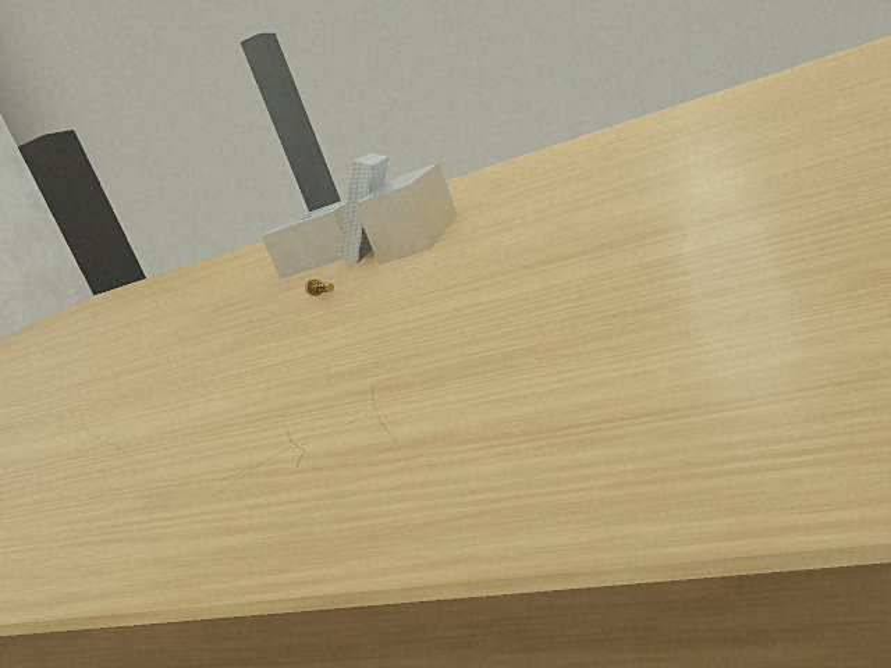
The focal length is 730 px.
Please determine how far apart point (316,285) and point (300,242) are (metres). 0.137
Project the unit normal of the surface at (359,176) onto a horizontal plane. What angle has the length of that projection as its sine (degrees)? 90
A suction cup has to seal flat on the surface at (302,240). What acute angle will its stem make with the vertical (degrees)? 90
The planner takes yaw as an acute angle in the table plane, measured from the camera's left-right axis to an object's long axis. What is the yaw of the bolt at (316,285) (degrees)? 55
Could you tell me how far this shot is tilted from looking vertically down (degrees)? 74
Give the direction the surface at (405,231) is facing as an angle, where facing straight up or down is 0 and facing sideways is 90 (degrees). 90
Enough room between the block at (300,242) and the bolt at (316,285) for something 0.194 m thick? no
